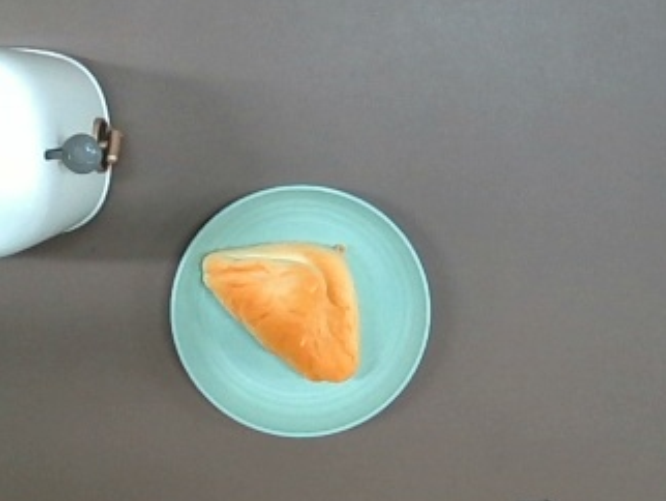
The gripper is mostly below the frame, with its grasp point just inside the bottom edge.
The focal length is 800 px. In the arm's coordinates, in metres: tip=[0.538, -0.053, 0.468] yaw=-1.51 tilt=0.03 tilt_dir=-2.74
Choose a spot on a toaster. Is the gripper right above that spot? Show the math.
Toaster: at (1, 162)
Spot straight below the gripper: (322, 203)
Error right in the picture ≈ -0.179 m
Error up in the picture ≈ 0.046 m
Picture right, in the arm's axes = (cos(yaw), sin(yaw)) = (cos(-1.51), sin(-1.51)) = (0.061, -0.998)
Picture up, in the arm's axes = (-sin(yaw), cos(yaw)) = (0.998, 0.061)
Move = error right × picture right + error up × picture up = -0.179 × (0.061, -0.998) + 0.046 × (0.998, 0.061) = (0.035, 0.181) m
Goal = tip + move = (0.538, -0.053) + (0.035, 0.181) = (0.573, 0.128) m
Length of the move = √(0.035² + 0.181²) = 0.184 m
Lined up (within 0.02 m)? 0.184 ≥ 0.02, so no
